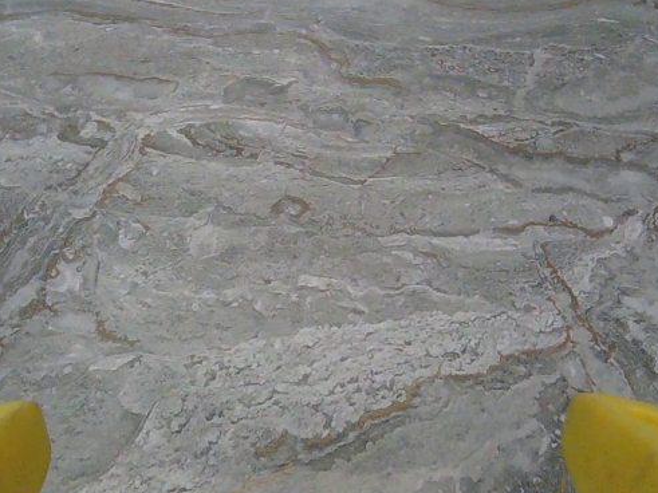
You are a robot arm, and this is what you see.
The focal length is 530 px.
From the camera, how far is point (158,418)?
15.7 cm

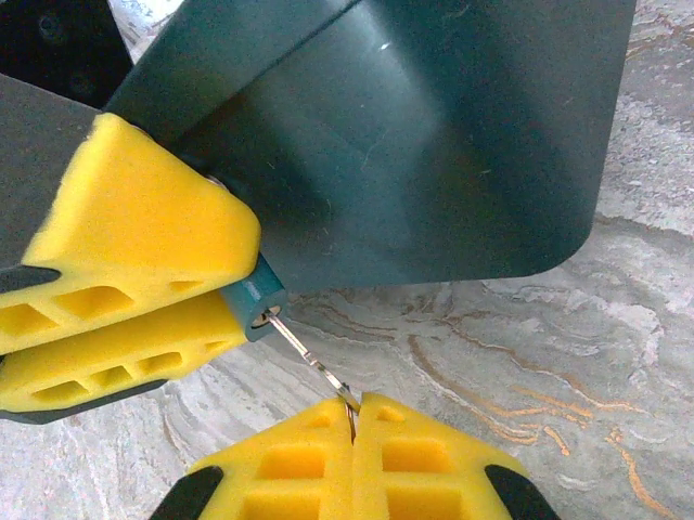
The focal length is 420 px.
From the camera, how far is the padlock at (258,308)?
9.5 cm

